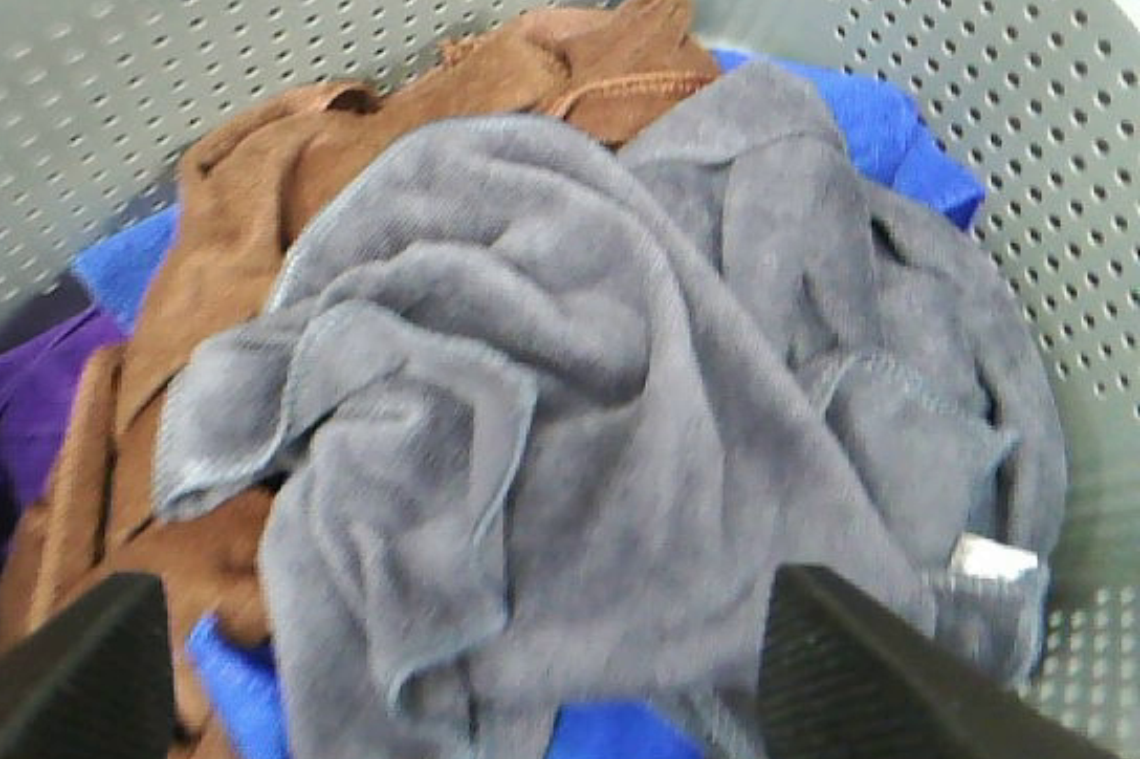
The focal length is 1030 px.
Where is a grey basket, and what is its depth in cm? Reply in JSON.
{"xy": [1, 112], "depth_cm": 25.0}
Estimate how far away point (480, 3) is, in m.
0.320
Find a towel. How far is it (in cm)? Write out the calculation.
Position in the image: (564, 386)
Endpoints: (270, 611), (997, 275)
Apparent size = √((997 − 270)² + (611 − 275)²) = 801 px
Actual size ≈ 24.1 cm
Distance from the camera = focal length × actual size ÷ apparent size = 1030 × 24.1 ÷ 801 = 31.0 cm
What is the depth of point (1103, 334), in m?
0.317
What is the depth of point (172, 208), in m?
0.327
